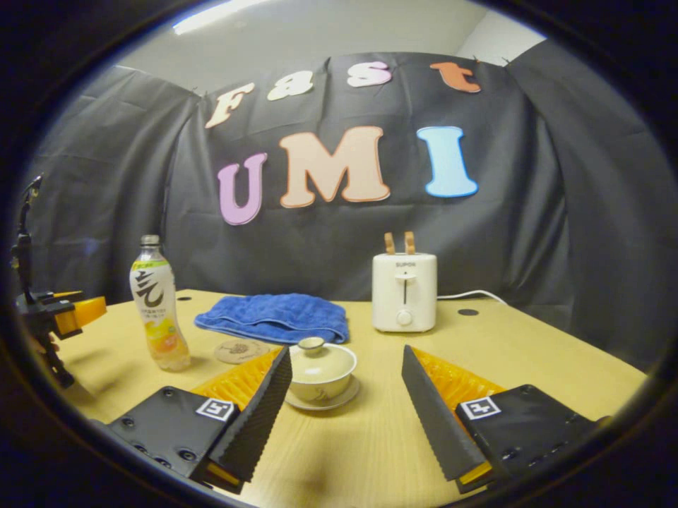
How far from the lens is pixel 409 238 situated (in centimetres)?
54.6

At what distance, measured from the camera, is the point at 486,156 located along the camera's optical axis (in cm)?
63.5

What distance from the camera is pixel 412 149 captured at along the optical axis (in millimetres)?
710

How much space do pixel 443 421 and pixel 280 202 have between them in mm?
854

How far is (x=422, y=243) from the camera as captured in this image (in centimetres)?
73.1

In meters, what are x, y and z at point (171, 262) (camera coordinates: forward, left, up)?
(0.835, 0.772, -0.041)

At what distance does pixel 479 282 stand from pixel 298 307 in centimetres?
61.4

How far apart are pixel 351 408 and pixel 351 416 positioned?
0.016 metres

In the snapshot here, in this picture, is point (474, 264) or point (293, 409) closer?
point (293, 409)

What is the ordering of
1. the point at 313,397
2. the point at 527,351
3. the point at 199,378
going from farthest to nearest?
the point at 527,351 > the point at 199,378 > the point at 313,397

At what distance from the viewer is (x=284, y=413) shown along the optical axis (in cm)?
18.8

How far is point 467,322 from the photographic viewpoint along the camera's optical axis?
0.476 m

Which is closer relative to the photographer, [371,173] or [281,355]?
[281,355]

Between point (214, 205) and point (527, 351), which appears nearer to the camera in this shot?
point (527, 351)

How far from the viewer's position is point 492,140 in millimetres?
618

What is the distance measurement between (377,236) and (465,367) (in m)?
0.568

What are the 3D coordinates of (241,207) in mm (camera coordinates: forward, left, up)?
(862, 409, 222)

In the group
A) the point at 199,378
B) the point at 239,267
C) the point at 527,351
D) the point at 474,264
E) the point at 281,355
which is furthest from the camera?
the point at 239,267

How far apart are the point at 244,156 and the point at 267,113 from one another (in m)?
0.266

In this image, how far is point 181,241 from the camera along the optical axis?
2.811ft

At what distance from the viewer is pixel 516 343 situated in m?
0.304

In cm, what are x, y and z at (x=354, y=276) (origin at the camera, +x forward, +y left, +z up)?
(78.8, -5.6, -8.9)

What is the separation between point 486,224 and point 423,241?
0.243m
